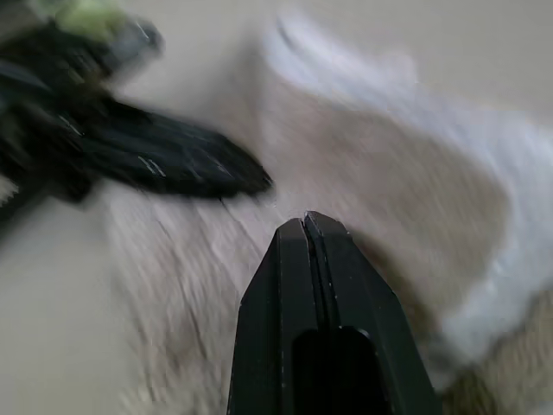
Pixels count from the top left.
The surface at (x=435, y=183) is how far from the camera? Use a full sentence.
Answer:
The depth at the surface at (x=435, y=183) is 8.6 cm.
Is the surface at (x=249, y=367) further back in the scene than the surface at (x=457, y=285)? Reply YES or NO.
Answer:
NO
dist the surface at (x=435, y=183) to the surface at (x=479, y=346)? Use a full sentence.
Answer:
The vector from the surface at (x=435, y=183) to the surface at (x=479, y=346) has a length of 3.8 cm.
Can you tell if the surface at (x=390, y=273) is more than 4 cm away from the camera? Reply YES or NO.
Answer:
YES
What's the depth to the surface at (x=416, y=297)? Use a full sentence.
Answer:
Seen from the camera, the surface at (x=416, y=297) lies at a depth of 7.9 cm.
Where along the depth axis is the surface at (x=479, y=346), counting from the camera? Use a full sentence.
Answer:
In this image, the depth of the surface at (x=479, y=346) is roughly 7.2 cm.
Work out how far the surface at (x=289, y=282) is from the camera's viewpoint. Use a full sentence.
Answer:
Relative to the camera, the surface at (x=289, y=282) sits at a depth of 6.6 cm.
